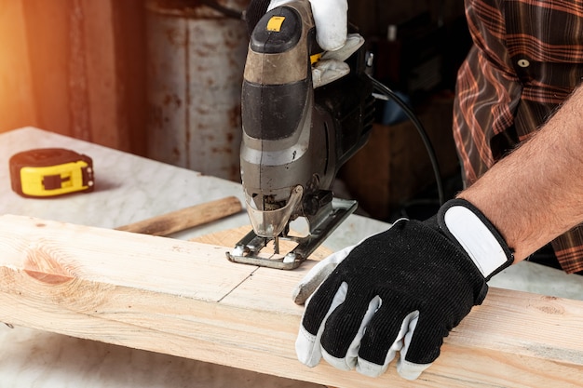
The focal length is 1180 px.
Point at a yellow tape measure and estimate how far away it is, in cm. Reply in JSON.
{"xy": [50, 172], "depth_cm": 136.1}
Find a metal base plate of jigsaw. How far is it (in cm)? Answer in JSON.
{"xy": [303, 242], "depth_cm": 104.9}
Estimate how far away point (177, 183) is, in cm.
142.2
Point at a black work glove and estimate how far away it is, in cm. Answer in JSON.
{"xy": [399, 292], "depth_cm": 84.9}
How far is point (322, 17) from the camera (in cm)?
96.8
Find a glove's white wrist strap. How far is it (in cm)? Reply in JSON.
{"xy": [476, 239], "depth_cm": 90.3}
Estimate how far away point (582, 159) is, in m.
0.90
